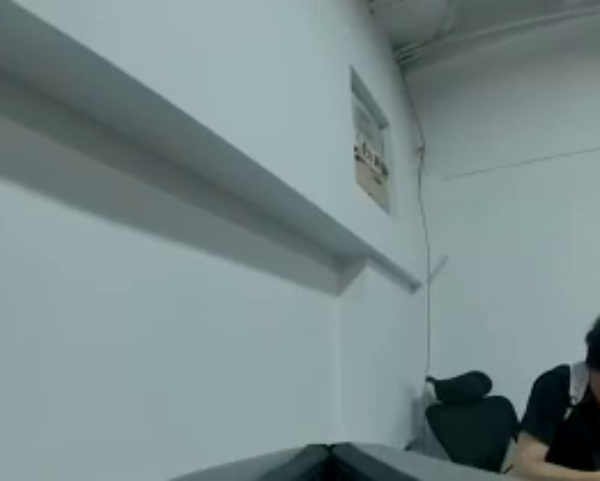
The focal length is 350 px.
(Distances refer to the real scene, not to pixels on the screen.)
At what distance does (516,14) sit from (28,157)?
2.748 meters

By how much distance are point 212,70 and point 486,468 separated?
1.617m

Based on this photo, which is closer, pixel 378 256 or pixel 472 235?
pixel 378 256

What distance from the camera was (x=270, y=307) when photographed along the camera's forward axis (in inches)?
36.87

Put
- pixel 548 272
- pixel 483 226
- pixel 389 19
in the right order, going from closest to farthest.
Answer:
pixel 548 272
pixel 483 226
pixel 389 19

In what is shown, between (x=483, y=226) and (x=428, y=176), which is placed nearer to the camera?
(x=483, y=226)

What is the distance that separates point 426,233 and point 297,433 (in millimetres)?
1407

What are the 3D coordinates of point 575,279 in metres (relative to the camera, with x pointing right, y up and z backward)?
(1.403, -0.173, -1.474)

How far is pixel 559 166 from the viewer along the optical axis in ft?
5.455

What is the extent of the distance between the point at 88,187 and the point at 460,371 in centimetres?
179.9

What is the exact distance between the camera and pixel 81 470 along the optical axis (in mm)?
438

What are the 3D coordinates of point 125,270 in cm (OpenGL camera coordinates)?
(-31.7, -5.0, -59.6)

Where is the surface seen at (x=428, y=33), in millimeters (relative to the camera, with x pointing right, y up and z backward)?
(840, 1405, -2099)

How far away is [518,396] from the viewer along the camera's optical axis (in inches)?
57.29

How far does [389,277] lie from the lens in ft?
4.934

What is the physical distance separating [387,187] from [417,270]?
1.504ft

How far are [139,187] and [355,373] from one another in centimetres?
94.1

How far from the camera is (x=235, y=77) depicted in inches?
27.30

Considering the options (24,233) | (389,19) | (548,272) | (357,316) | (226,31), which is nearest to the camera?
(24,233)

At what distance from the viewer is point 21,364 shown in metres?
0.412

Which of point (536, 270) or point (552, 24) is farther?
point (552, 24)

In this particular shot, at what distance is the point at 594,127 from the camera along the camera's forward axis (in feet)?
5.249

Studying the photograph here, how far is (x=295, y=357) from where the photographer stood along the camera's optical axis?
1000mm
